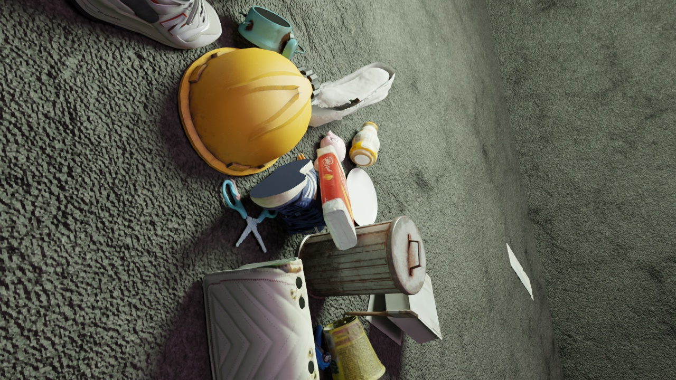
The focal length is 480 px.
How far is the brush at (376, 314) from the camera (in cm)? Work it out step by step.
Edges: (345, 312), (417, 314)
Physical size parallel to the image plane ~ 13.8 cm
Size in the image = sqrt((417 - 345)**2 + (314 - 312)**2) = 72 px
Depth = focal length * physical size / size in the image = 480 * 13.8 / 72 = 92.0 cm
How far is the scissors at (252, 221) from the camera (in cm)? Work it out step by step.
Edges: (225, 179), (265, 252)
Physical size parallel to the image plane ~ 13.3 cm
Size in the image = sqrt((265 - 225)**2 + (252 - 179)**2) = 83 px
Depth = focal length * physical size / size in the image = 480 * 13.3 / 83 = 76.9 cm
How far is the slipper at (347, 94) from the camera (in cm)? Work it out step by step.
Edges: (312, 109), (395, 75)
Physical size parallel to the image plane ~ 18.5 cm
Size in the image = sqrt((395 - 312)**2 + (109 - 75)**2) = 90 px
Depth = focal length * physical size / size in the image = 480 * 18.5 / 90 = 98.7 cm
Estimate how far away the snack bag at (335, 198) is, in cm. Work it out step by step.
Edges: (324, 147), (344, 250)
Physical size parallel to the image plane ~ 18.0 cm
Size in the image = sqrt((344 - 324)**2 + (250 - 147)**2) = 105 px
Depth = focal length * physical size / size in the image = 480 * 18.0 / 105 = 82.3 cm
